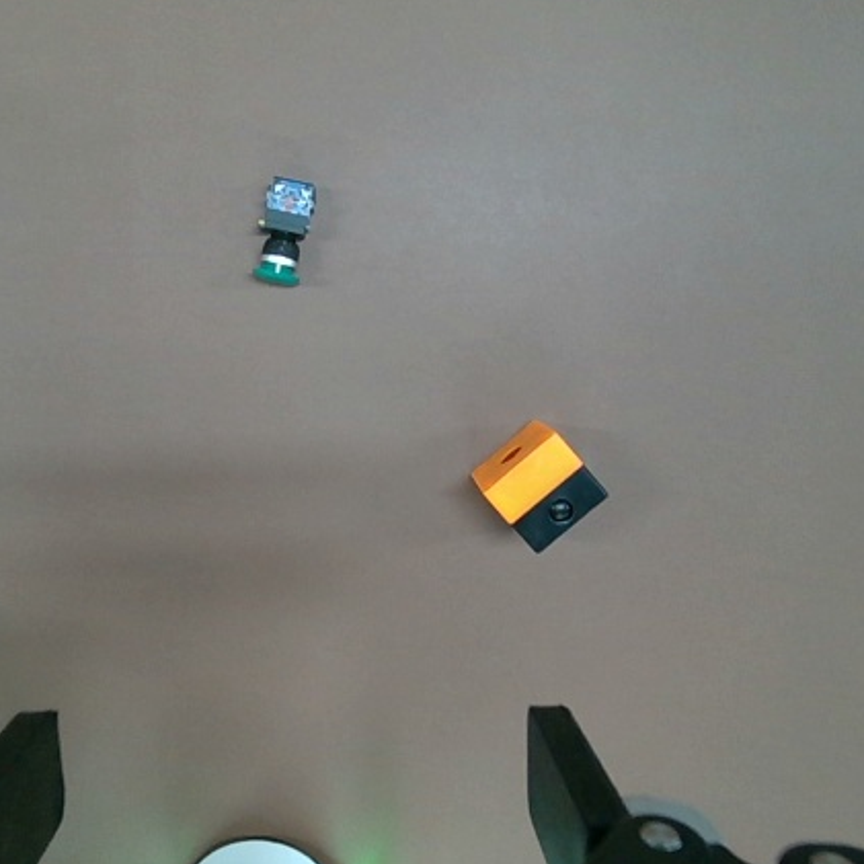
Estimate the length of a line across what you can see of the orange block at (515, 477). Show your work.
Actual size: about 7.2 cm
Opposite edges: (488, 501), (562, 439)
Apparent size = sqrt((562 - 488)^2 + (501 - 439)^2) = 97 px
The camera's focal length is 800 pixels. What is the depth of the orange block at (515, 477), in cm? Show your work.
Depth = focal length * actual size / apparent size = 800 * 7.2 / 97 = 59.4 cm
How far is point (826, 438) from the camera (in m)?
0.662
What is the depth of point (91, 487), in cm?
68.1
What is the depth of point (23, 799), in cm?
13.2
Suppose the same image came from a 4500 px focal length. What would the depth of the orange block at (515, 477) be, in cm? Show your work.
Depth = focal length * actual size / apparent size = 4500 * 7.2 / 97 = 334.0 cm
